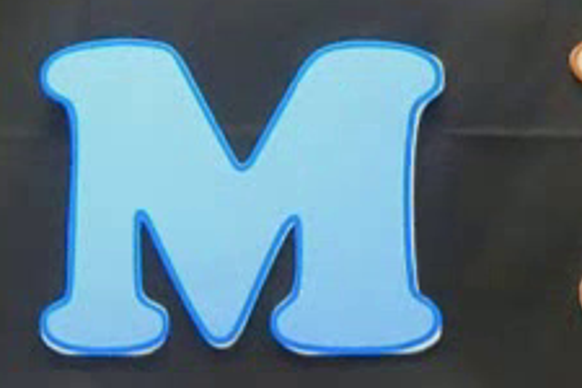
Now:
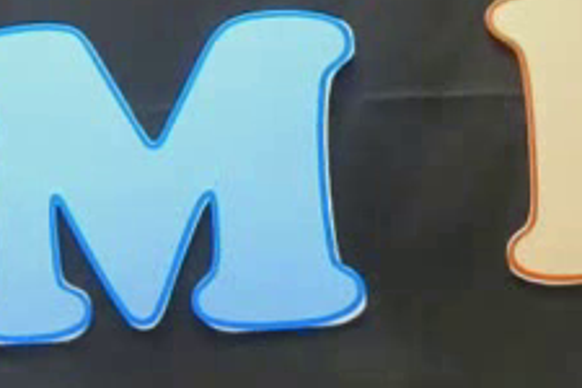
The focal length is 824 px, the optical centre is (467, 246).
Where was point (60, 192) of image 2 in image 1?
[146, 208]
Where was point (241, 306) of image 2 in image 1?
[319, 330]
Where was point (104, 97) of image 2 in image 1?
[195, 115]
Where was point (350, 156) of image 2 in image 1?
[433, 188]
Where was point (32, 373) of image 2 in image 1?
[106, 385]
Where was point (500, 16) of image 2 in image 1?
out of view
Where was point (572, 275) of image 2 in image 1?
out of view
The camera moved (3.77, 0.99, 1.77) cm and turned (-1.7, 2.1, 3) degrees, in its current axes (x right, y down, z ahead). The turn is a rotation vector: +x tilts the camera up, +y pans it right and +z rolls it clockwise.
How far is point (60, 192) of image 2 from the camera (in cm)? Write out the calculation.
In image 1: (146, 208)
Lens distortion: too large to triangulate
Depth ≈ 55.9 cm
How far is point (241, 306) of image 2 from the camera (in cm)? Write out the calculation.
In image 1: (319, 330)
Lens distortion: too large to triangulate
Depth ≈ 59.8 cm
